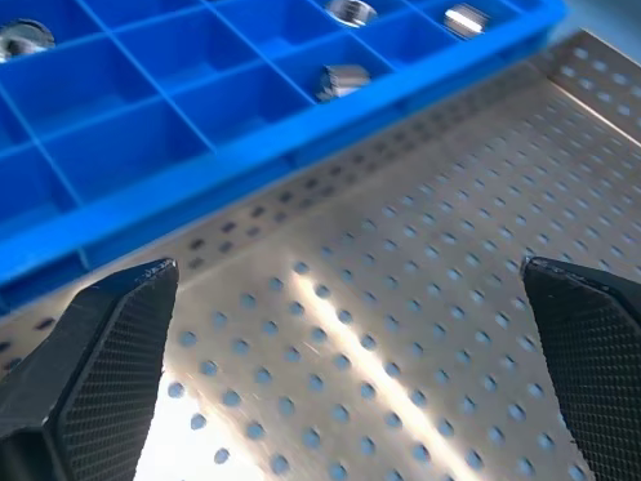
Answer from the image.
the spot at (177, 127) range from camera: 9 inches.
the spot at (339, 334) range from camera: 9 inches.
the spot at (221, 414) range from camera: 8 inches.
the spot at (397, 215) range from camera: 11 inches.
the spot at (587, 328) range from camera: 3 inches.
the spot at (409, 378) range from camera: 9 inches.
